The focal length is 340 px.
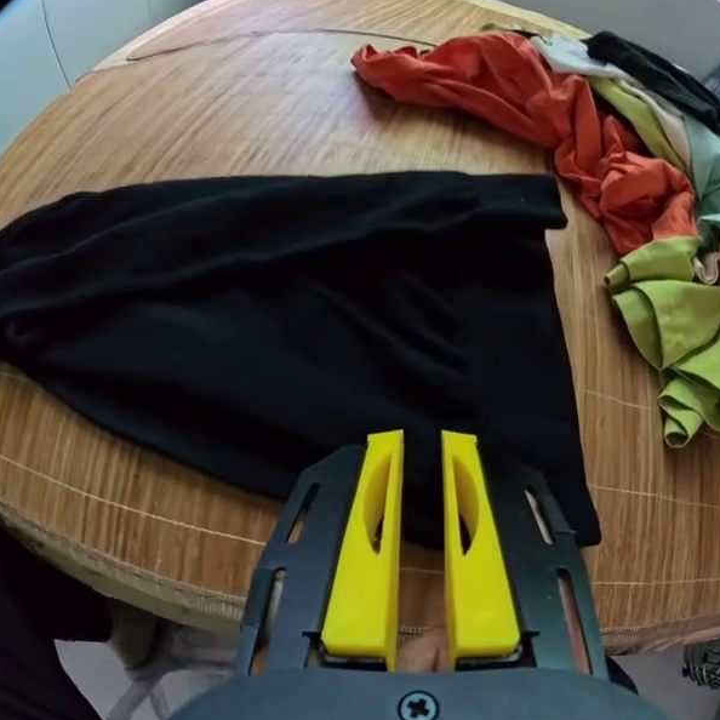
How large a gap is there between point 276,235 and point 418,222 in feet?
0.414

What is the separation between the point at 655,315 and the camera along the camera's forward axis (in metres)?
0.277

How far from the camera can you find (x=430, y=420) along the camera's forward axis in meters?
0.261

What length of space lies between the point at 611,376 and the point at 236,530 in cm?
38.3

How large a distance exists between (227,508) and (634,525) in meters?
0.372

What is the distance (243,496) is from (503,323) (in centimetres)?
26.7

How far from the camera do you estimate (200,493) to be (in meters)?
0.244

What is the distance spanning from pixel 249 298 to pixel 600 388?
1.126ft

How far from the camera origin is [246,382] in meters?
0.263

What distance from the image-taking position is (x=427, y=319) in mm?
292

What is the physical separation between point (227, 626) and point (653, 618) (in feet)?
1.362

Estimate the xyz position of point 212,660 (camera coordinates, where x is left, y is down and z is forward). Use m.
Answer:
(0.424, 0.702, 0.596)

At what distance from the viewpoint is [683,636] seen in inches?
6.87

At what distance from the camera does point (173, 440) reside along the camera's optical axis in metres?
0.253

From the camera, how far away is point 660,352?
282 mm

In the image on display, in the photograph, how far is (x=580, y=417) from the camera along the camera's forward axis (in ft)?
0.887

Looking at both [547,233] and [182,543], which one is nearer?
[182,543]

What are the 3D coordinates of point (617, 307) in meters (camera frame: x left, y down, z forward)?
(-0.279, -0.077, 0.312)

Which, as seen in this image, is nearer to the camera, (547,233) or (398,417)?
(398,417)

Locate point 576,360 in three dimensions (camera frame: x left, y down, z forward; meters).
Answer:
(-0.213, -0.010, 0.296)

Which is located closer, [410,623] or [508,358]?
[410,623]
